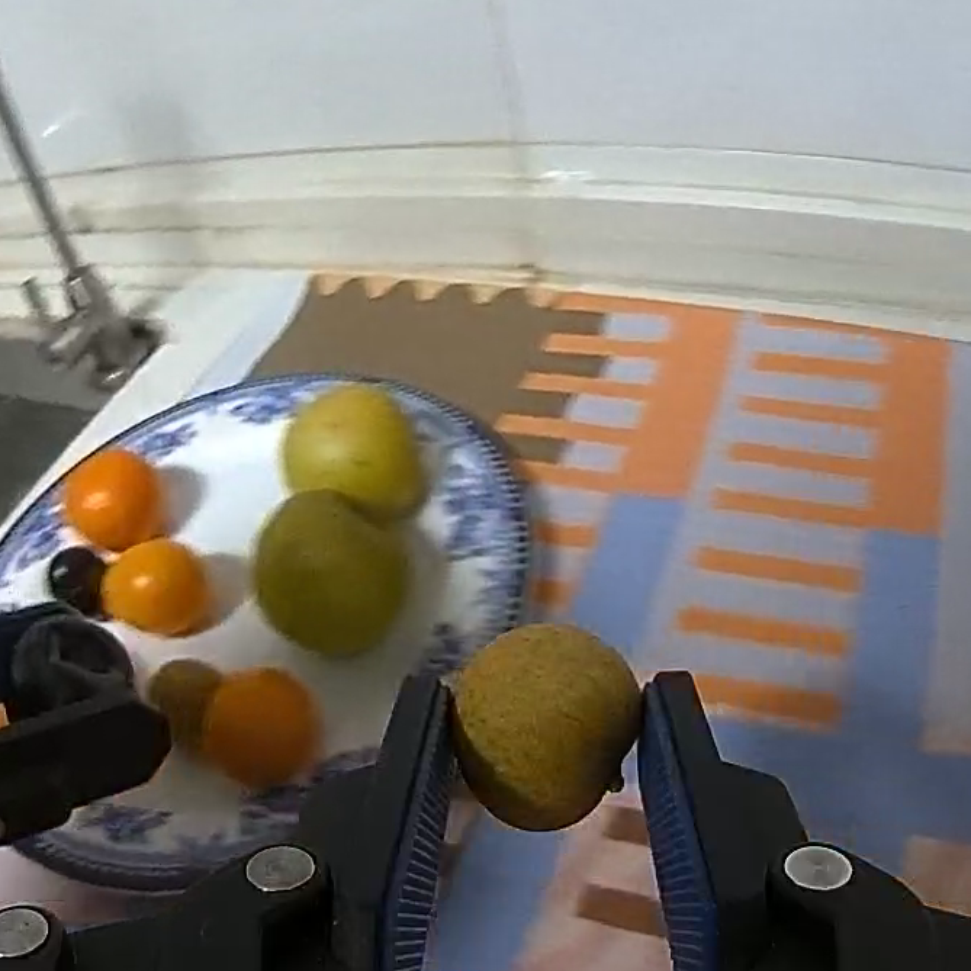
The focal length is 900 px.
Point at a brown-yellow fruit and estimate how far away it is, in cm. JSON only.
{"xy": [550, 701], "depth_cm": 11.3}
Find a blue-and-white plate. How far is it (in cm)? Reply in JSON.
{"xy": [180, 826], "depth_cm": 22.0}
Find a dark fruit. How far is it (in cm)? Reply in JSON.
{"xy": [76, 576], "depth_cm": 28.0}
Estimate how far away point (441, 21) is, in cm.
35.6
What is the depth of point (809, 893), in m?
0.075
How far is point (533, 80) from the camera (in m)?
0.364
